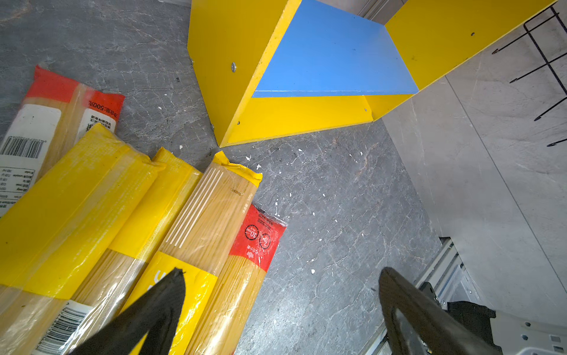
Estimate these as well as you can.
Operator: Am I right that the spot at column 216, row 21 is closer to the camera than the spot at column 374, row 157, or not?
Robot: Yep
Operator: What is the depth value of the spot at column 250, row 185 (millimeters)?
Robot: 314 millimetres
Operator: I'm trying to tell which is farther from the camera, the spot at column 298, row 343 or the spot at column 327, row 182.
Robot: The spot at column 327, row 182
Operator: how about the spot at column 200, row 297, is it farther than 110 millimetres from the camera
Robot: Yep
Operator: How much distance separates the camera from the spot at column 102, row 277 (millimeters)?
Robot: 204 millimetres
